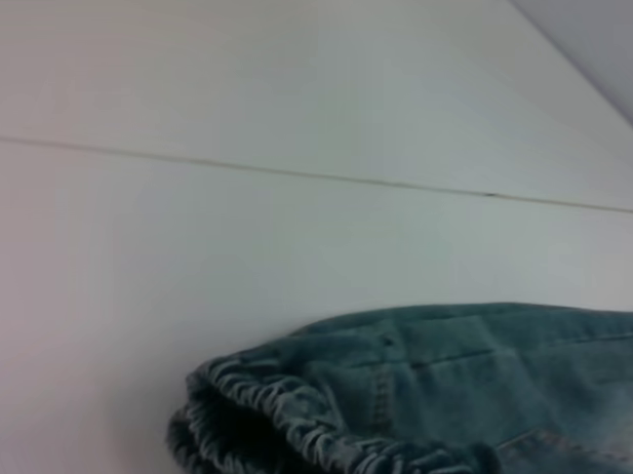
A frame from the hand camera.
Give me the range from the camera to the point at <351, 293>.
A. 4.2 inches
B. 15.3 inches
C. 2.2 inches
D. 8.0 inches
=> B.
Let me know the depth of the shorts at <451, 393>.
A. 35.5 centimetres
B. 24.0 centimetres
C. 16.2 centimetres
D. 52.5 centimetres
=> A.
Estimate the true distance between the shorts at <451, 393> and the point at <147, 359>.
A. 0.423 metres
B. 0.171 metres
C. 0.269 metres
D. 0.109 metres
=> B.
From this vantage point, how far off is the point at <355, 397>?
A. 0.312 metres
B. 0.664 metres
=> A.
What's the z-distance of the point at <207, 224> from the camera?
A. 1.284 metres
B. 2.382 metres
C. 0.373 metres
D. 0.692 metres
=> C.
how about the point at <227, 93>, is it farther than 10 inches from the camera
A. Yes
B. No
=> A.
